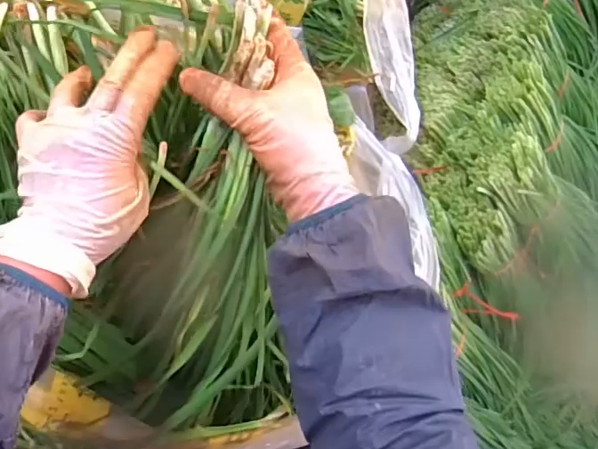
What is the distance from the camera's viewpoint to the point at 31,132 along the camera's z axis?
0.297 metres

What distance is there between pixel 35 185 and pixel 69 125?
0.135 feet

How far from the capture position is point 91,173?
28.4 cm

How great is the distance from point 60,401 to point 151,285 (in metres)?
0.123

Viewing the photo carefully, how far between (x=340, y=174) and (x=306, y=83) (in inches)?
2.37

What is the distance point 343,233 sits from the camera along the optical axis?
30.9 centimetres

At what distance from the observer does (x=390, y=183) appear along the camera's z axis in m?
0.497

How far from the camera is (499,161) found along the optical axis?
2.288ft

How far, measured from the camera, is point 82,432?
0.392m

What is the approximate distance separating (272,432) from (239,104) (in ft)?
0.980

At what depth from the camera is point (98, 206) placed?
281mm

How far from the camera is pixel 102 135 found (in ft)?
0.947

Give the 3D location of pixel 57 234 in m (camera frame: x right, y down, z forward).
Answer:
(-0.127, 0.005, 0.268)

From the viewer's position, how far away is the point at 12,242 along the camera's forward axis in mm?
260

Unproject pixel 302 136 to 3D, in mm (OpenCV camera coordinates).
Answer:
(3, -51, 323)

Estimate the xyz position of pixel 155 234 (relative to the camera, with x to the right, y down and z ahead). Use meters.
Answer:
(-0.095, 0.006, 0.352)
